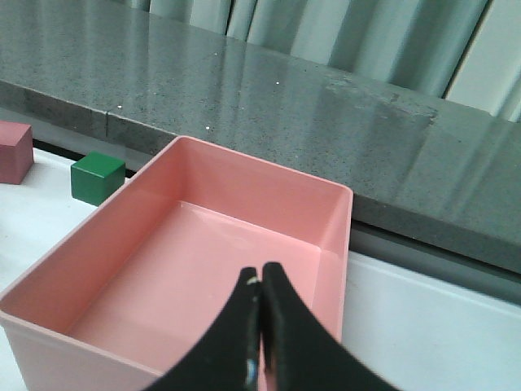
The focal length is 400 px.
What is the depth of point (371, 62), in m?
0.992
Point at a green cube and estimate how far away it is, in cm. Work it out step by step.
Position in the image: (98, 174)
Endpoints: (88, 202), (103, 155)
Size in pixels = √((103 − 88)² + (202 − 155)²) = 49 px
Real size ≈ 6.5 cm
Depth = focal length × real size / size in pixels = 400 × 6.5 / 49 = 53.1 cm
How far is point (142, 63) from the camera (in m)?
0.742
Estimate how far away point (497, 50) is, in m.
0.895
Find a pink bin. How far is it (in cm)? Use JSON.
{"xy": [111, 309], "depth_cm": 39.4}
